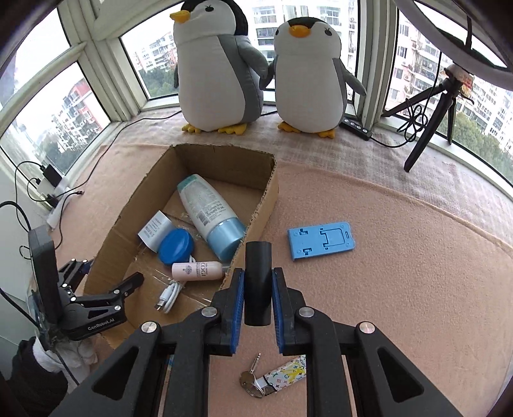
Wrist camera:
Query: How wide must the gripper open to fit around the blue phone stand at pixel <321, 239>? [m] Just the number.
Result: 0.036
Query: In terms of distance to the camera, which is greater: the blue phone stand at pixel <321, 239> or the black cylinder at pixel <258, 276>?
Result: blue phone stand
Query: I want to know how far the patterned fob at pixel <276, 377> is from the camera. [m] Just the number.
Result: 0.148
